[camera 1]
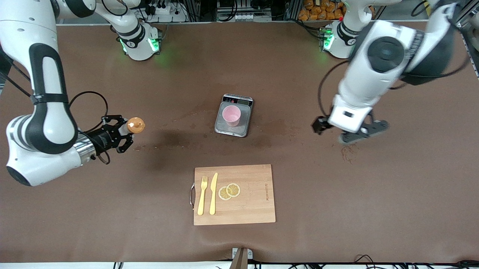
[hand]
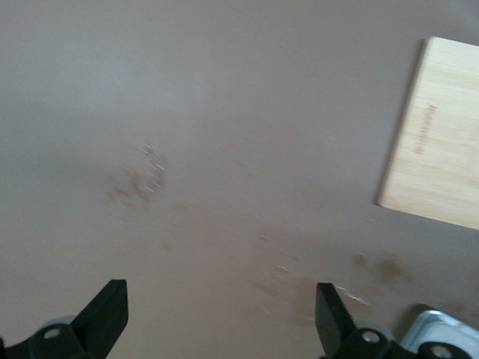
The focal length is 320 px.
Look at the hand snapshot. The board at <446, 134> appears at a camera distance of 0.440 m.
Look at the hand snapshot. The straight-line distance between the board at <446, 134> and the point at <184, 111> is 0.374 m.
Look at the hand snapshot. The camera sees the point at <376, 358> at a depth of 0.094 m.
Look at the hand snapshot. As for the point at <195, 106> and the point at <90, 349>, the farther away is the point at <195, 106>.
